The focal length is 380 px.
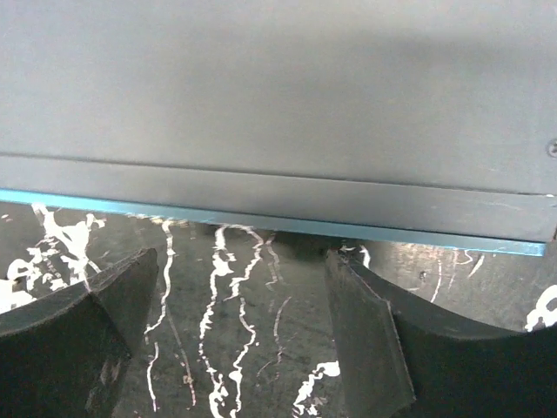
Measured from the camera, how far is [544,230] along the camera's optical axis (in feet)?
0.40

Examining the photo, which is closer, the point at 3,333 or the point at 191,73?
the point at 3,333

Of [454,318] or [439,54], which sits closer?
[454,318]

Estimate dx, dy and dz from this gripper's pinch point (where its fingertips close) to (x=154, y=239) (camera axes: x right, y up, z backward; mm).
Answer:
(-51, 3, -52)

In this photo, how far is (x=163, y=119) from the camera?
0.441ft

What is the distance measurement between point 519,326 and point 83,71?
21.5 centimetres

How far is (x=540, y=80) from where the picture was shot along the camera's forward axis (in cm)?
11.2

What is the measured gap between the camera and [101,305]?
93 millimetres

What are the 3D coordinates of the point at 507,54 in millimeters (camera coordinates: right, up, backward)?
(65, 44, -111)

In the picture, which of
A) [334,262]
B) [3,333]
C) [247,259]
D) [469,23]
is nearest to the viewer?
[3,333]

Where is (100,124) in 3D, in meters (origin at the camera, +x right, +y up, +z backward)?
(-0.068, 0.032, -0.139)

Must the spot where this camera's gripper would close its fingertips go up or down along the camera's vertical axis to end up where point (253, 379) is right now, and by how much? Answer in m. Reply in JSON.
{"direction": "down", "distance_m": 0.079}

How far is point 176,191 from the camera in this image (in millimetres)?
142

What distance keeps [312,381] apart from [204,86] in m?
0.17

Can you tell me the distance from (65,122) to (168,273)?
0.317 ft

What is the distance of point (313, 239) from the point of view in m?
0.18

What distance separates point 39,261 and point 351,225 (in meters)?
0.19

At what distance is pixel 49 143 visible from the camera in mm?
146

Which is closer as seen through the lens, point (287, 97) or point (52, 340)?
point (52, 340)

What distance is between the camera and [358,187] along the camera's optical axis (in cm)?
12.9

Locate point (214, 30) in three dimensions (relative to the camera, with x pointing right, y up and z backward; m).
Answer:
(-0.021, 0.059, -0.123)

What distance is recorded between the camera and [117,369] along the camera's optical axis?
10.5 cm

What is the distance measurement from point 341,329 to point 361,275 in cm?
2.1

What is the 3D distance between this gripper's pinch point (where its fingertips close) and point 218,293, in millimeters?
63

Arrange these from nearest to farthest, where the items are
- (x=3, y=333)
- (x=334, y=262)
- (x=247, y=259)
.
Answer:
1. (x=3, y=333)
2. (x=334, y=262)
3. (x=247, y=259)

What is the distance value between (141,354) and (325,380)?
0.11 meters

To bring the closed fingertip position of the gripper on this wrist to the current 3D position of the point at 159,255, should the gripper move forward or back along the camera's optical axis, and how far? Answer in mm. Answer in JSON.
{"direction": "forward", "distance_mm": 54}
